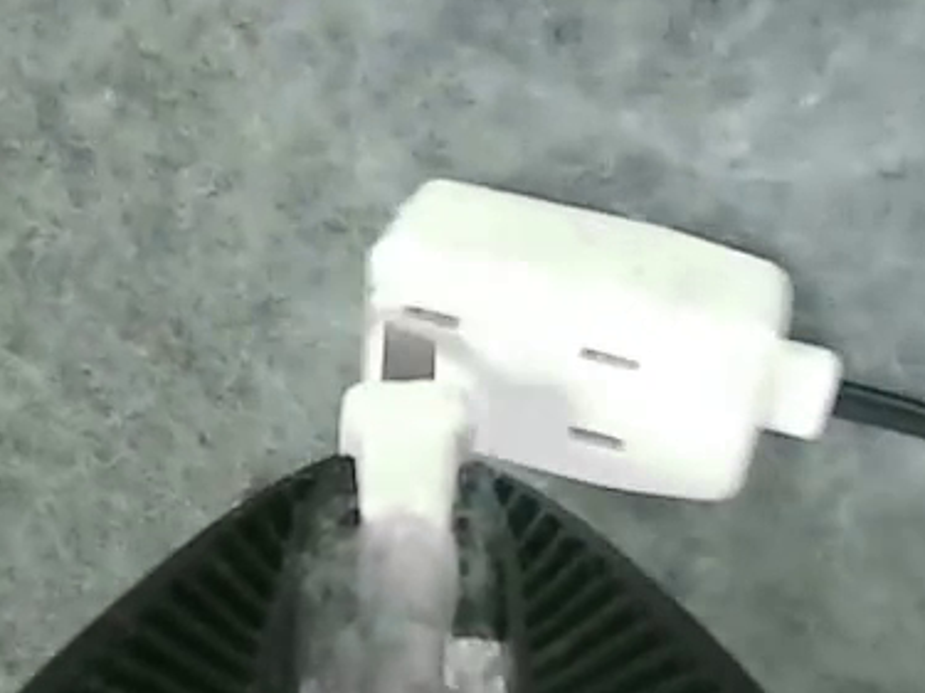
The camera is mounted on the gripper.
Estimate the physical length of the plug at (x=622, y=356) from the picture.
6.1 centimetres.
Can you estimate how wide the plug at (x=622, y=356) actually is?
3.5 centimetres.
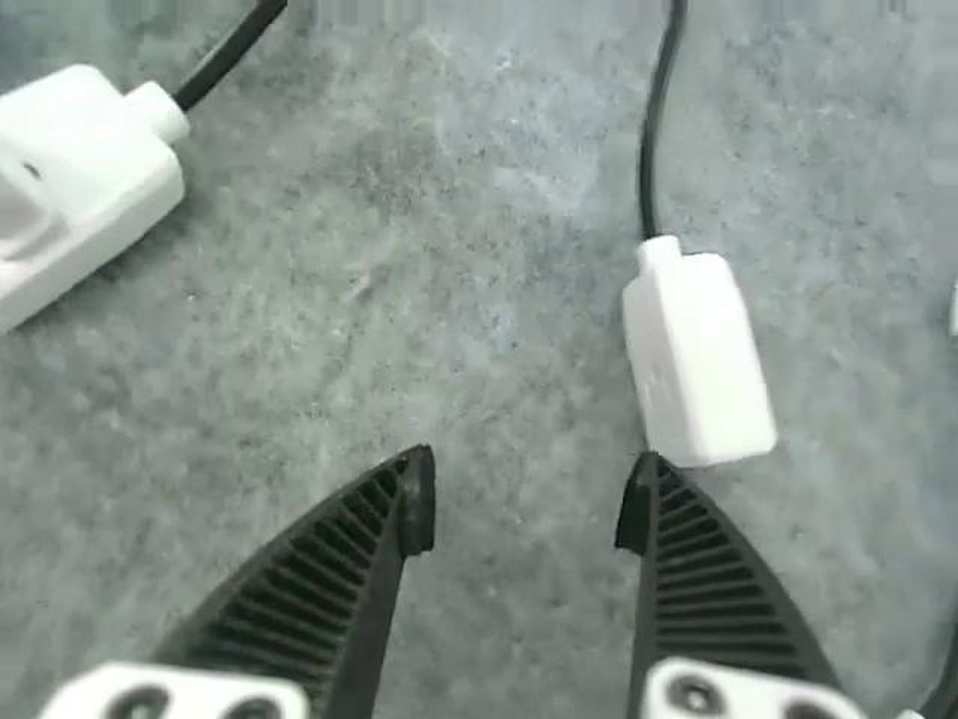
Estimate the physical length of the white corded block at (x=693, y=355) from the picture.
5.7 centimetres.
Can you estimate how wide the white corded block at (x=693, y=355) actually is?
3.1 centimetres.
